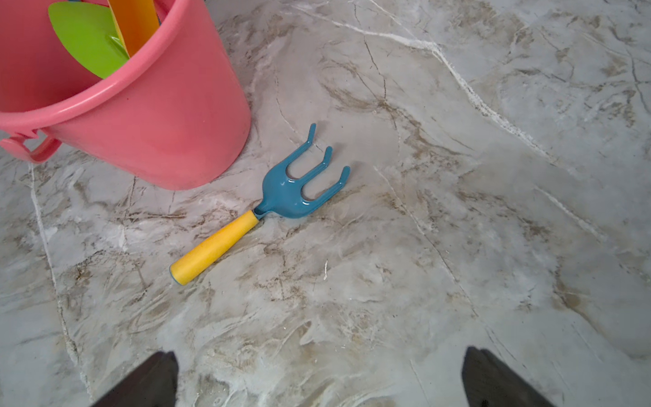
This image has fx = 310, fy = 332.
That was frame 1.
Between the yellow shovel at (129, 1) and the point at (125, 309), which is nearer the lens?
The yellow shovel at (129, 1)
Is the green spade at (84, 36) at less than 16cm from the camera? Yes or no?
No
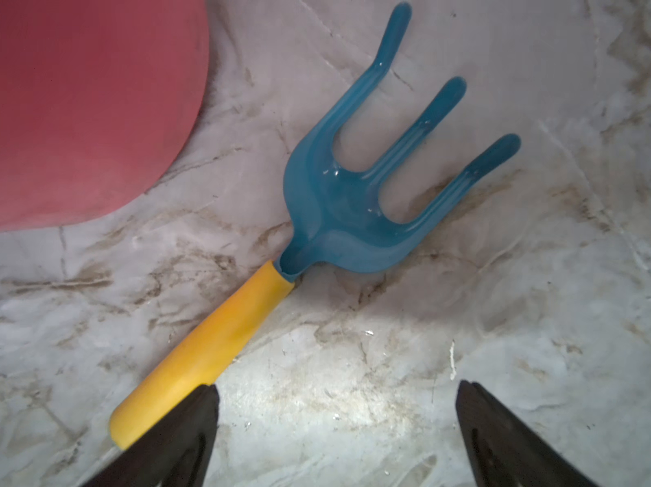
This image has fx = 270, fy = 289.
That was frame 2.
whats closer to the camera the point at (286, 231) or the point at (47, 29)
The point at (47, 29)
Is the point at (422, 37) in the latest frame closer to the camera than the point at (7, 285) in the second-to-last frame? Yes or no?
Yes
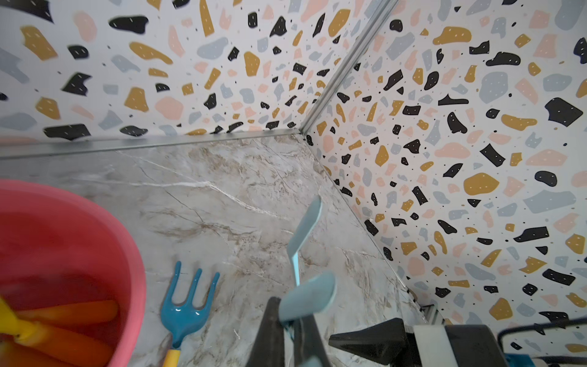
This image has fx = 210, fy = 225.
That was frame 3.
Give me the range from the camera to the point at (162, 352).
About 29.1cm
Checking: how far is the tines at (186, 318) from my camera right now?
About 31.7cm
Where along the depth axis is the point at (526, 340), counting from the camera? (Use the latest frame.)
About 51.9cm
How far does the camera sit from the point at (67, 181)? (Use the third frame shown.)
About 33.4cm
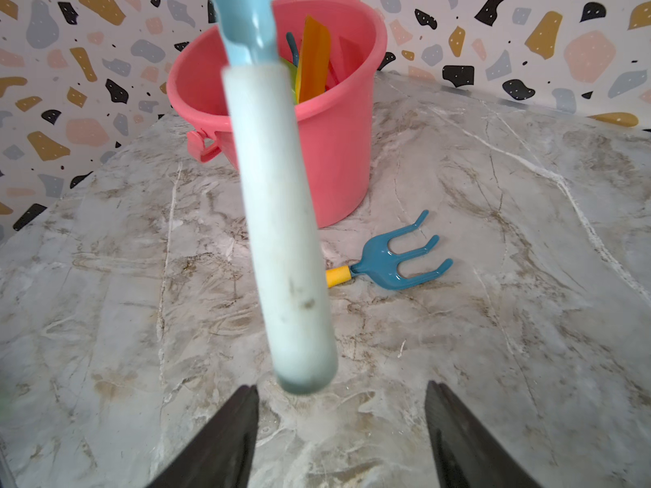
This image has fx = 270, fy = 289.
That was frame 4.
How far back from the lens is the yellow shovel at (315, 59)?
About 28.8cm
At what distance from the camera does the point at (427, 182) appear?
About 37.3cm
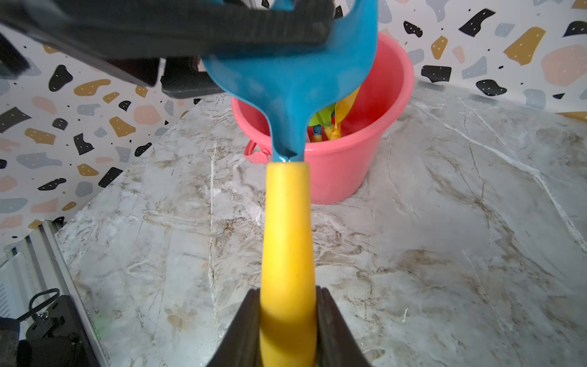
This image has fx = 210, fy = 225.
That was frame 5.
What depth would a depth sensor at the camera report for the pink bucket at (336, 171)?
About 24.9cm
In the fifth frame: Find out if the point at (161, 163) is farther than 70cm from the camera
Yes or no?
No
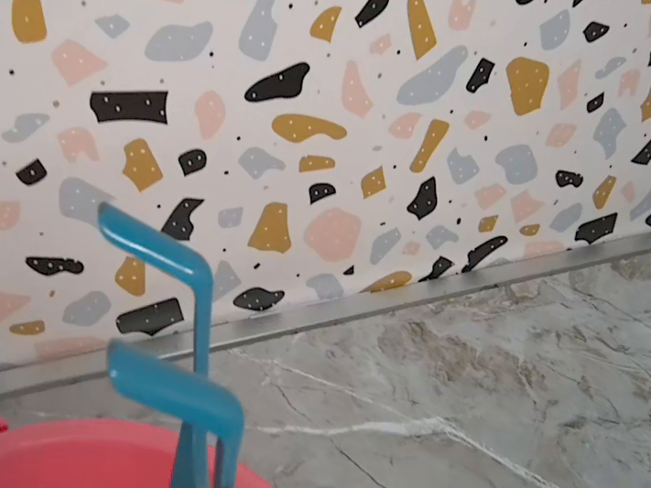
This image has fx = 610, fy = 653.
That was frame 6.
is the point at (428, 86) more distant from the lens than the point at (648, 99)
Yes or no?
No
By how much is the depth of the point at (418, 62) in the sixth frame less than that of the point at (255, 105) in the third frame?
10.2cm
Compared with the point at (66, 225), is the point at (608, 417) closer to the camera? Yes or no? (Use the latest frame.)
No
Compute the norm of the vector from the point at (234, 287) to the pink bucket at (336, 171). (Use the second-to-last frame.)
About 23.1cm
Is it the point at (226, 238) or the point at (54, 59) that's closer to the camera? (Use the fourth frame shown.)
The point at (226, 238)
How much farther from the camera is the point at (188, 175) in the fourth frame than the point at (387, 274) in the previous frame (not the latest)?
19.6cm
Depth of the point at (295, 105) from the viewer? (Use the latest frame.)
About 45.3cm
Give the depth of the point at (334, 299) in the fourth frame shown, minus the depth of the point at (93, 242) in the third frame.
10.4cm
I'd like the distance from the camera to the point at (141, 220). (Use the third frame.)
About 35.9cm
